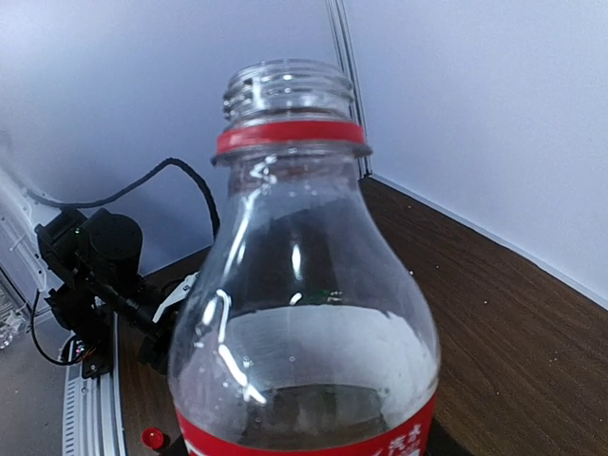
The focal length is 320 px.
TCP to the red cap located at <153, 437> along tool axis (millimeters): 132
lateral gap to the red cap located at <153, 437> (millimeters): left 214
fingertips → the bottle located at <305, 349> (millimeters): 49
